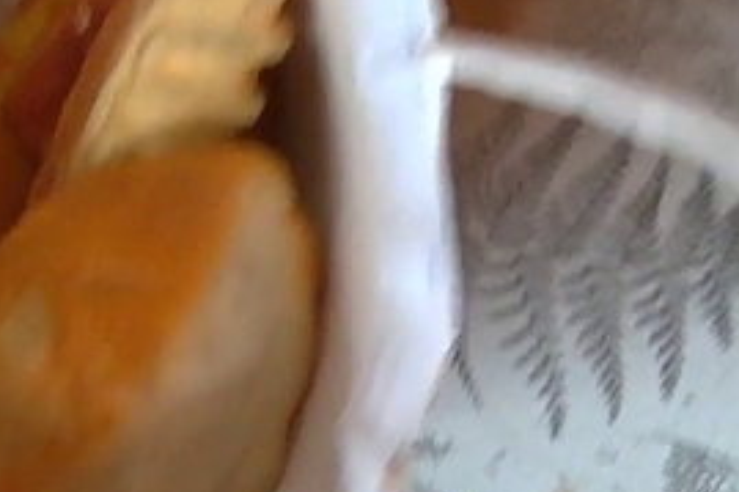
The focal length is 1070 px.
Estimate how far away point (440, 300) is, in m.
0.18
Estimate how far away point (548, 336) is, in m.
0.31
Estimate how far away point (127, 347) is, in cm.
23.3
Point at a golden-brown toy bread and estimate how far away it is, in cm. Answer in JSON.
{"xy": [199, 20], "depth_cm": 25.9}
